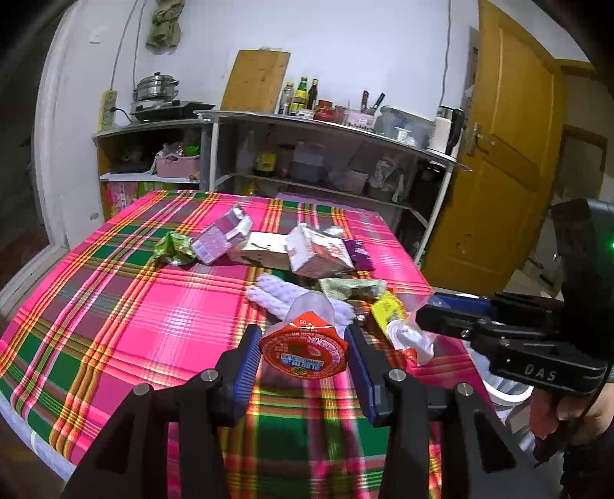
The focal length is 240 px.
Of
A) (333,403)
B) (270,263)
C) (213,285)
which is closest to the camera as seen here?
(333,403)

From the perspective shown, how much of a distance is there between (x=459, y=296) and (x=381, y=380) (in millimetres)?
126

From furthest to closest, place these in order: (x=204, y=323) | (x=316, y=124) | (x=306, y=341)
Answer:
(x=316, y=124), (x=204, y=323), (x=306, y=341)

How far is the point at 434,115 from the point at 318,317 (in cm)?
153.8

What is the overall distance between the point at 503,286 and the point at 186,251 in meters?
1.885

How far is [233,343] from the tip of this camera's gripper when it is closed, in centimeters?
10.3

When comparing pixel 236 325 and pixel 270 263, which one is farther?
pixel 270 263

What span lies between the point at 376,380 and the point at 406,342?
108mm

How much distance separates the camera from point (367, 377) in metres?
0.080

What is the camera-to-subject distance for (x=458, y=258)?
1.174m

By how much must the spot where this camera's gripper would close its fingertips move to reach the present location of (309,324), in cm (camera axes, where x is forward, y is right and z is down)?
(-2.4, 0.3, -0.9)

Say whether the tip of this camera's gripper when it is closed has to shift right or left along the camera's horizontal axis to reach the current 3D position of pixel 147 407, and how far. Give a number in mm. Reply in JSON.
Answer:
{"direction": "left", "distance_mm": 51}

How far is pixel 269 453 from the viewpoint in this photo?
12.5cm

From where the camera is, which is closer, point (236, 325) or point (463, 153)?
point (236, 325)

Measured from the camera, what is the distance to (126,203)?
1003mm

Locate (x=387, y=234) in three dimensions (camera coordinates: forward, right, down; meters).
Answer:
(0.483, 0.178, -0.073)

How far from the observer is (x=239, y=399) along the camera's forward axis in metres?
0.073

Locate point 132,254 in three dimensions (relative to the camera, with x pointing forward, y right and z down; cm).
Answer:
(27.8, -25.1, -2.1)

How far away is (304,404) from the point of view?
0.541 ft

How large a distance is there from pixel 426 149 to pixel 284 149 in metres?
0.709

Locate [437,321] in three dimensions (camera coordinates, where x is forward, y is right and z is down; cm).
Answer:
(13.6, 8.8, 3.5)

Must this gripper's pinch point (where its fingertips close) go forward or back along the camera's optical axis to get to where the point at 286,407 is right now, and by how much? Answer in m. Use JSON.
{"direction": "forward", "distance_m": 0.030}

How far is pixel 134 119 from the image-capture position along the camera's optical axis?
0.845 meters

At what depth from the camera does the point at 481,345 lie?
100mm

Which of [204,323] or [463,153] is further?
[463,153]

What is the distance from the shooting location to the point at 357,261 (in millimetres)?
309

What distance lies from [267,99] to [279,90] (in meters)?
0.088
